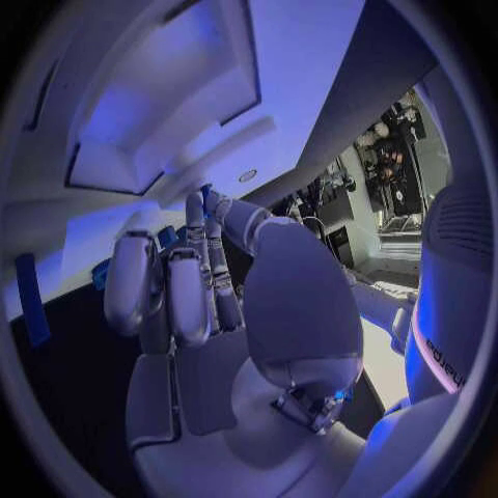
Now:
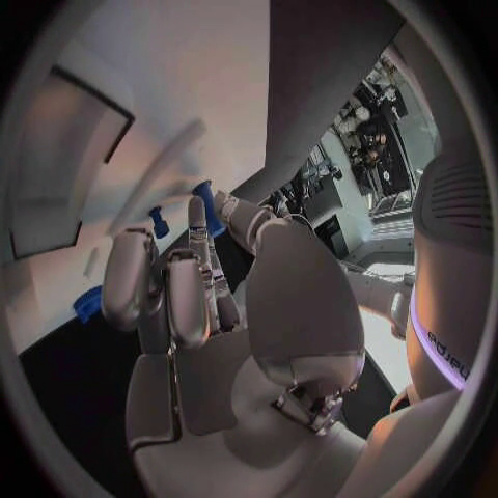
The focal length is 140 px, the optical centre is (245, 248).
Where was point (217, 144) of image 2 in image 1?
[273, 140]
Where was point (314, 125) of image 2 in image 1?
[343, 138]
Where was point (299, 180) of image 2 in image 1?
[316, 185]
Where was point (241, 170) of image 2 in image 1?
[278, 167]
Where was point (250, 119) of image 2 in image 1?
[302, 126]
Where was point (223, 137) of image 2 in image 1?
[280, 136]
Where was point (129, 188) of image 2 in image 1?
[198, 156]
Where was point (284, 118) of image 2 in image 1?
[324, 130]
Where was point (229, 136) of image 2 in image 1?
[284, 136]
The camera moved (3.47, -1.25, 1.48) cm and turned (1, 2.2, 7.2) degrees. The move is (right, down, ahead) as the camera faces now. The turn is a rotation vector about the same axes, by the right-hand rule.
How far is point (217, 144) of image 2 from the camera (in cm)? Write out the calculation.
Same point in image 1: (273, 140)
Lens distortion: too large to triangulate
Estimated depth ~ 10.1 cm
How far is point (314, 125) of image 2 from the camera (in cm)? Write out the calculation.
Same point in image 1: (343, 138)
Lens distortion: too large to triangulate
Estimated depth ~ 17.9 cm
